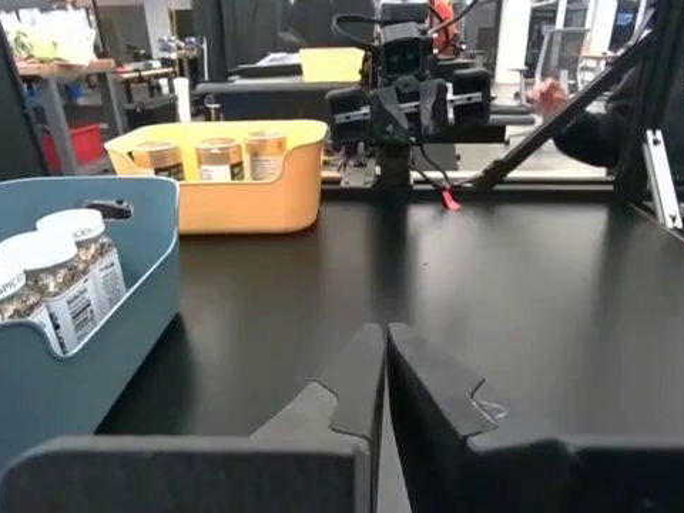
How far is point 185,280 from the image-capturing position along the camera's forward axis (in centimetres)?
50.5

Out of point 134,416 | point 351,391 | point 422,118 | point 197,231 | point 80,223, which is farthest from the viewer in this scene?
point 197,231

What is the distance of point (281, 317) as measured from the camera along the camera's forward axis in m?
0.435

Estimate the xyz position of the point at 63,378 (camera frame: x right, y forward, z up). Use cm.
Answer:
(-15.4, 25.3, -6.8)

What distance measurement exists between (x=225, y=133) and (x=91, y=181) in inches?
12.23

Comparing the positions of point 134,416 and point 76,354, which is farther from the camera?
point 134,416

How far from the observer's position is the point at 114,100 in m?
3.494

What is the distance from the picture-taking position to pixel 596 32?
410.7 cm

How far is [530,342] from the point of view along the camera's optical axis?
38.7 centimetres

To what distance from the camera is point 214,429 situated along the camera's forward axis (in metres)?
0.309

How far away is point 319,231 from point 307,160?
96 millimetres

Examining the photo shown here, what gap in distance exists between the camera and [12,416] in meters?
0.230

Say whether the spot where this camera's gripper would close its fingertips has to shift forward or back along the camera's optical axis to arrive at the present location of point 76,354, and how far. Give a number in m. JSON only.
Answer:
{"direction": "forward", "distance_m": 0.150}

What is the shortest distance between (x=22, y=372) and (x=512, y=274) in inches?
17.31

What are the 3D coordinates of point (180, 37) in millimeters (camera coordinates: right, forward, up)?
(-1675, 4770, 2265)

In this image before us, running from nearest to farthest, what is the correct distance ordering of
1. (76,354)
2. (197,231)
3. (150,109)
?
(76,354) → (197,231) → (150,109)

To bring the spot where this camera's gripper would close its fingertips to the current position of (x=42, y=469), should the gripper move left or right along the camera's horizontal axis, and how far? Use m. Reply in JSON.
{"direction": "left", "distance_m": 0.033}

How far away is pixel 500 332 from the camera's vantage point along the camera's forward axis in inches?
15.77

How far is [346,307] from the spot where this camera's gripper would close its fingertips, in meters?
0.339

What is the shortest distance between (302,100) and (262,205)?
0.612 metres

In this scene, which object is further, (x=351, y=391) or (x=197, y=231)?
(x=197, y=231)

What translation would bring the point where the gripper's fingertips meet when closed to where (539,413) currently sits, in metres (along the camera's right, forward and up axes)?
(0.126, 0.206, -0.088)

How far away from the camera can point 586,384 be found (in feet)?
1.114

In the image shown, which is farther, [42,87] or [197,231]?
[42,87]

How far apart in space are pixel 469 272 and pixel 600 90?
1.246 ft

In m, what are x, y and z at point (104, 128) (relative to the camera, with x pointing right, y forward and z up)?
(-1.807, 3.504, 0.971)

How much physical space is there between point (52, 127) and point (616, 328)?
3.409 metres
